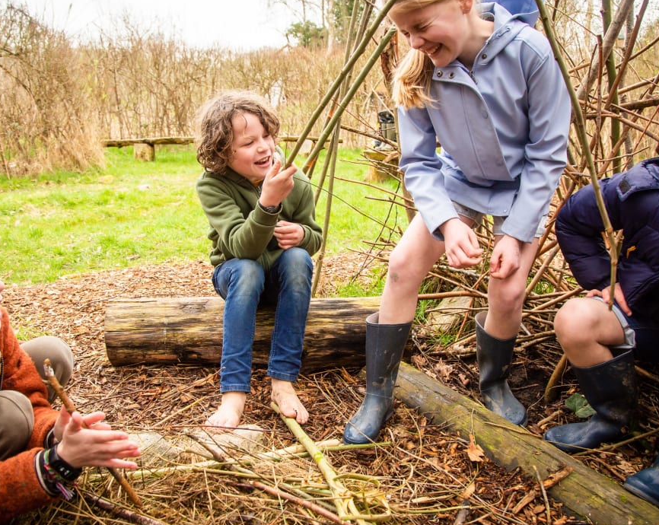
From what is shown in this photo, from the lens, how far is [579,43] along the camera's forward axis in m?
2.75

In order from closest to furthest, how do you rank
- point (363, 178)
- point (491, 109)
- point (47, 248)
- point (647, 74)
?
point (491, 109) < point (647, 74) < point (47, 248) < point (363, 178)

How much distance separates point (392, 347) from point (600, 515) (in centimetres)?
73

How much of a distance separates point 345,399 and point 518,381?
682 millimetres

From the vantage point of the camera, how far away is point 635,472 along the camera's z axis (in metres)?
1.57

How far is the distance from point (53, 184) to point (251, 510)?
708cm

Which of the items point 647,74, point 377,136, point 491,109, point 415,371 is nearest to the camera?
point 491,109

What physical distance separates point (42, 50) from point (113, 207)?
3.49 metres

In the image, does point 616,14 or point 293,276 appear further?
point 293,276

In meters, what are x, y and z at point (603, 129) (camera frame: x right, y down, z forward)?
(1.67, -0.81, 3.26)

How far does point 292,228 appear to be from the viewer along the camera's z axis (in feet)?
6.93

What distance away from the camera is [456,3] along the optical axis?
1469 millimetres

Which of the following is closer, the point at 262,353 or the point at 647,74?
the point at 262,353

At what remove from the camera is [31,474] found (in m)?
1.18

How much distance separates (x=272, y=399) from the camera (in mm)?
1980

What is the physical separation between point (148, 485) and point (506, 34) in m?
1.59

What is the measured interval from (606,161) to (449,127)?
649 mm

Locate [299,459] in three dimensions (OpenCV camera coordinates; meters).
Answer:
(-0.09, 0.58, 1.58)

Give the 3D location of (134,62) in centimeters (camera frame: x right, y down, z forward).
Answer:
(-394, -404, 1076)

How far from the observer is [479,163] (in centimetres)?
165

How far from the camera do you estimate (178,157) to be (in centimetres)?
1022

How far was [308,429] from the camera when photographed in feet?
6.16

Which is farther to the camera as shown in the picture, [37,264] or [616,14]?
[37,264]
